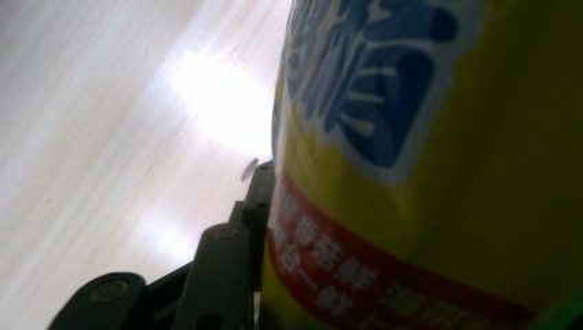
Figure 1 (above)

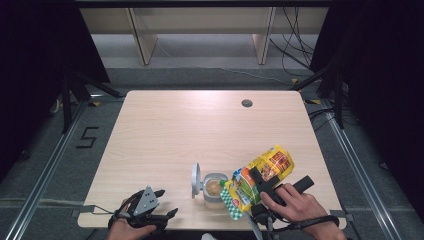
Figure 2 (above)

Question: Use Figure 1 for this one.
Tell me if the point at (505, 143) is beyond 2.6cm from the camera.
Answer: Yep

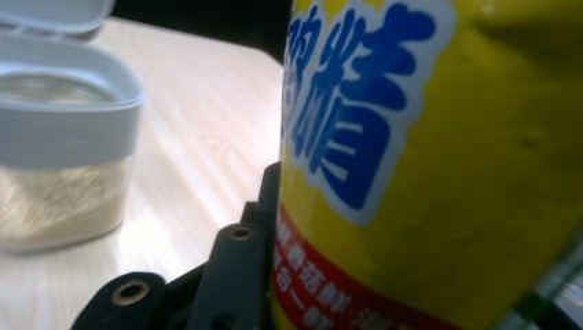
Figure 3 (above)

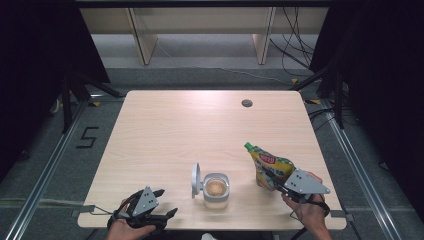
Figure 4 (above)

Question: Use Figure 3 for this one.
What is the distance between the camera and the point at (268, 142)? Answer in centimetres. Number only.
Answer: 40

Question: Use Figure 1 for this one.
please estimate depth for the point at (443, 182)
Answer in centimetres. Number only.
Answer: 5

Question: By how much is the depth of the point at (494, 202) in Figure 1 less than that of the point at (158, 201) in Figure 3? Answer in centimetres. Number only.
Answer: 20

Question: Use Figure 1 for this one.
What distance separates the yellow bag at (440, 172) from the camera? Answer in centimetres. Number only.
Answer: 5

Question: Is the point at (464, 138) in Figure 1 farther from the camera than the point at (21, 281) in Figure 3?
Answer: Nope

